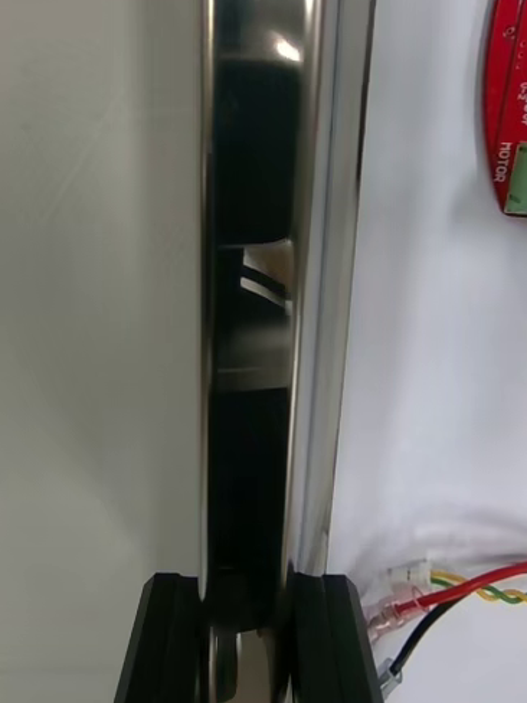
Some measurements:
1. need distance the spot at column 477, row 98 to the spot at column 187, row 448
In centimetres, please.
7.6
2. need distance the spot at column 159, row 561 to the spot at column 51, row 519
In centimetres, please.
2.3
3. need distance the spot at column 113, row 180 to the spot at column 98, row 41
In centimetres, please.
2.0
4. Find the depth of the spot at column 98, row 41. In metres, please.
0.079
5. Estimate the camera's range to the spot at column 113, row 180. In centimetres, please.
8.7
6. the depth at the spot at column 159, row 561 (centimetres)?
11.7
